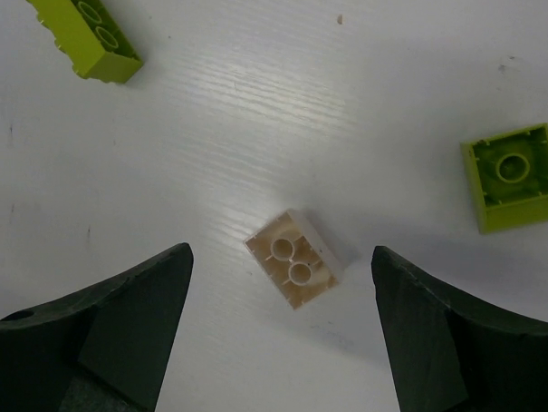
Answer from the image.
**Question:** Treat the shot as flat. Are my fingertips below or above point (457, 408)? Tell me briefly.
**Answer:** In the shot, the fingertips are above point (457, 408).

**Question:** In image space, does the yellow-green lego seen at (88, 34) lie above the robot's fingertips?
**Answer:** Yes.

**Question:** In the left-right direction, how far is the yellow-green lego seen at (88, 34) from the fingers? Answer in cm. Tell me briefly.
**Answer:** Probably 9.5cm to the left.

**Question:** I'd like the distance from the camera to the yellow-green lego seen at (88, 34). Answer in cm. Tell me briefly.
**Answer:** Approximately 17.1cm.

